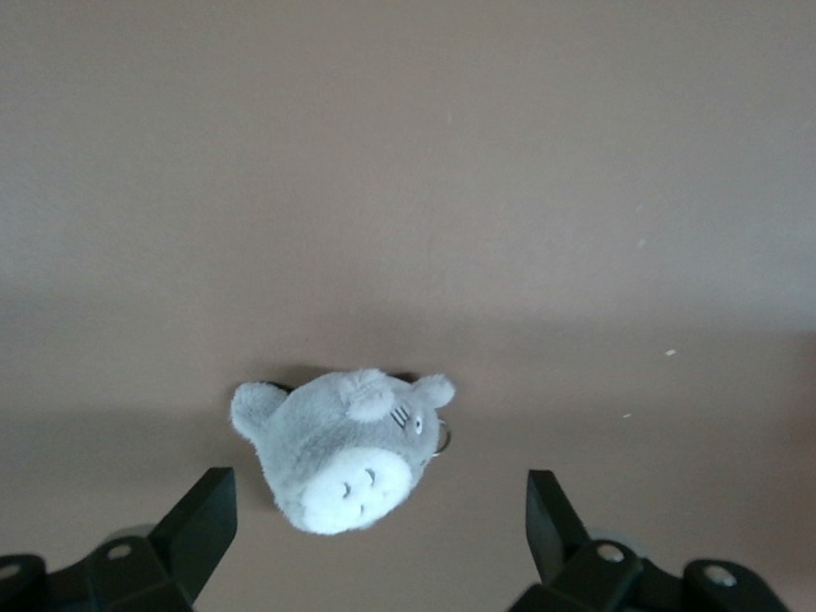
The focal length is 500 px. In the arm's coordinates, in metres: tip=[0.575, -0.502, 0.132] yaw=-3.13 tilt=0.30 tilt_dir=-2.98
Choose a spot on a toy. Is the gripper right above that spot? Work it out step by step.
Toy: pixel (338, 446)
Spot straight below the gripper: (350, 446)
Gap right in the picture ≈ -0.005 m
Gap up in the picture ≈ 0.000 m
Picture right, in the arm's axes = (cos(yaw), sin(yaw)) = (cos(-3.13), sin(-3.13)) = (-1.000, -0.012)
Picture up, in the arm's axes = (-sin(yaw), cos(yaw)) = (0.012, -1.000)
Move = gap right * picture right + gap up * picture up = -0.005 * (-1.000, -0.012) + 0.000 * (0.012, -1.000) = (0.005, 0.000) m
New position = tip + move = (0.575, -0.502) + (0.005, 0.000) = (0.580, -0.502) m
Distance to move = sqrt(0.005^2 + 0.000^2) = 0.005 m
Lined up (within 0.02 m)? 0.005 < 0.02, so yes
